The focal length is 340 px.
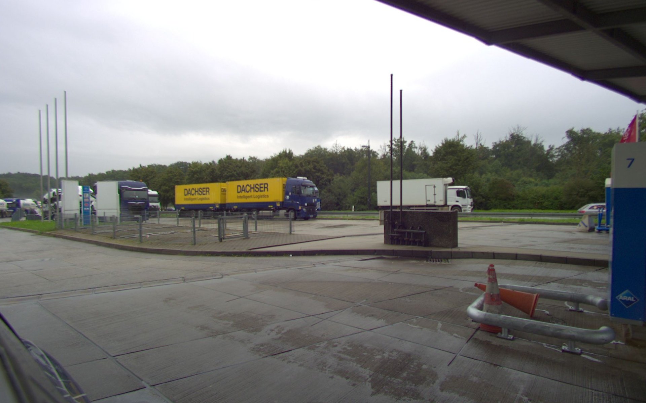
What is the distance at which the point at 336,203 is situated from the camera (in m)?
53.5

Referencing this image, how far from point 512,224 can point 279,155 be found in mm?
40730

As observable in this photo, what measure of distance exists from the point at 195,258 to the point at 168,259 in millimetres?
763

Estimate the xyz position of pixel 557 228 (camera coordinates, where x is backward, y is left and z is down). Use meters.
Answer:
(-18.26, -13.03, 1.51)

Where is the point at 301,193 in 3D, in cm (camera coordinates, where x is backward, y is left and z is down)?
(-3059, 153, -58)

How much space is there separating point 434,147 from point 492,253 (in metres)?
39.7

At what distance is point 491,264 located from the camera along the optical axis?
7.80 meters

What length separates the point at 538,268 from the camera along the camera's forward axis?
726 cm

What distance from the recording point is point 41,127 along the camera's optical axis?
3000cm

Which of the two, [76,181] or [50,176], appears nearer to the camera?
[76,181]

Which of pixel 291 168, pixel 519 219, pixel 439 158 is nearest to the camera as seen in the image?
pixel 519 219

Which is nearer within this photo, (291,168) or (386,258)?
(386,258)

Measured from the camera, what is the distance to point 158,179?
73.6 m

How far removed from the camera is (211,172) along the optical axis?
6104cm

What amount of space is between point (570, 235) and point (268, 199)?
23.9 metres

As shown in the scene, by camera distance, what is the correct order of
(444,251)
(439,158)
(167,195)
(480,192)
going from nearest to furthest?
(444,251), (480,192), (439,158), (167,195)

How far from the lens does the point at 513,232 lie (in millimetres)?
16400

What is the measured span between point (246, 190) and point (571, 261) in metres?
29.7

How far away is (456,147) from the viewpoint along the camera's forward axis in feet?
145

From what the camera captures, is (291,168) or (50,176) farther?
(291,168)

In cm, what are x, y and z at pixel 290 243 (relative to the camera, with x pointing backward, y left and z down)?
(-1142, 92, 144)

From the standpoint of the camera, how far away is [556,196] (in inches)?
1481

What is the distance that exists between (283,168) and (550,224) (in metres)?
38.0
